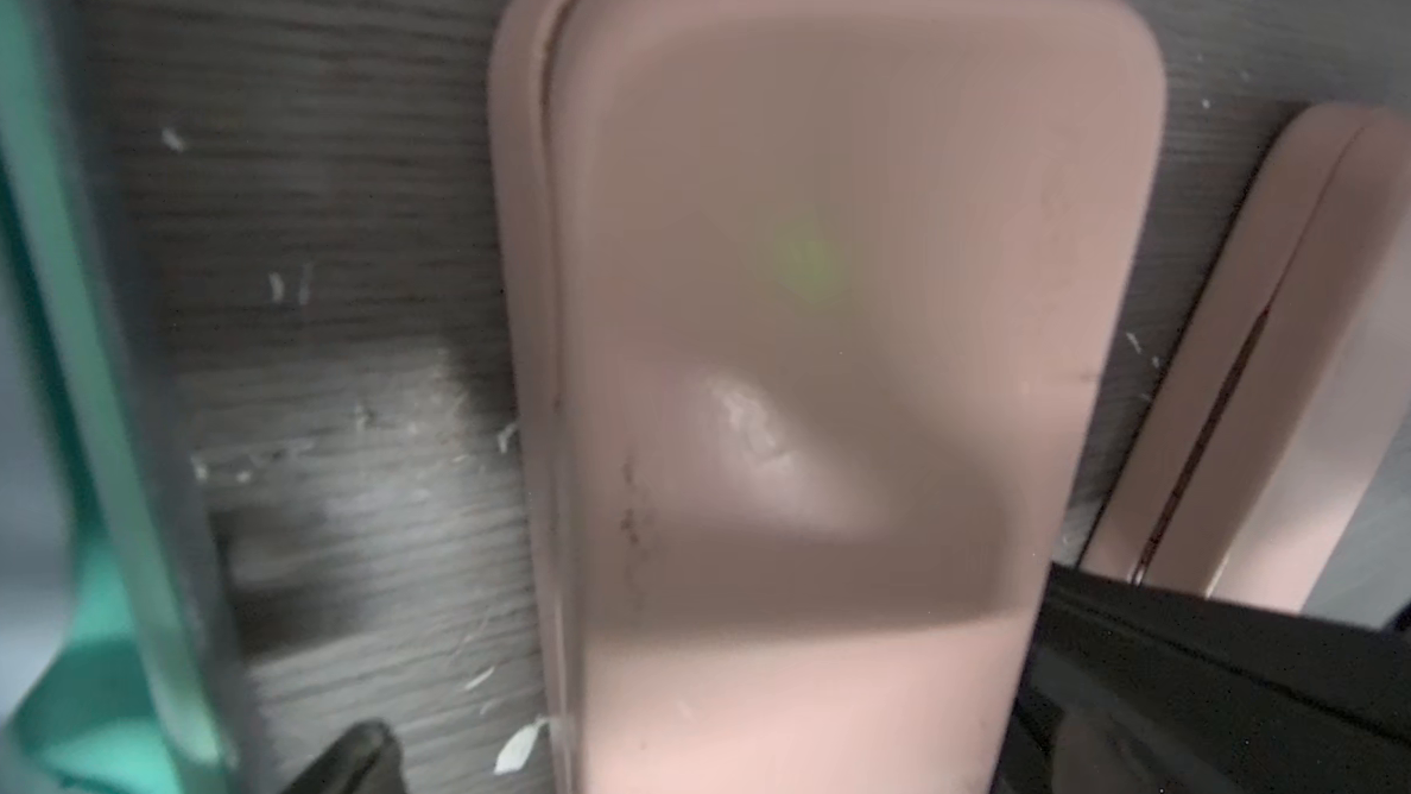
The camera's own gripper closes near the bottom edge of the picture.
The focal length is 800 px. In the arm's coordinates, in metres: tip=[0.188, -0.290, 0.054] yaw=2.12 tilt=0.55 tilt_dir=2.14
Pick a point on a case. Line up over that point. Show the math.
Case: at (816, 422)
Where the gripper would land: (712, 776)
Gap right in the image ≈ 0.011 m
Gap up in the image ≈ 0.043 m
Image right, in the arm's axes = (cos(yaw), sin(yaw)) = (cos(2.12), sin(2.12)) = (-0.522, 0.853)
Image up, in the arm's axes = (-sin(yaw), cos(yaw)) = (-0.853, -0.522)
Move = gap right × image right + gap up × image up = 0.011 × (-0.522, 0.853) + 0.043 × (-0.853, -0.522) = (-0.042, -0.013) m
New position = tip + move = (0.188, -0.290) + (-0.042, -0.013) = (0.146, -0.303) m
Distance to move = √((-0.042)² + (-0.013)²) = 0.044 m
Lined up to begin with (within 0.02 m)? 0.044 ≥ 0.02, so no
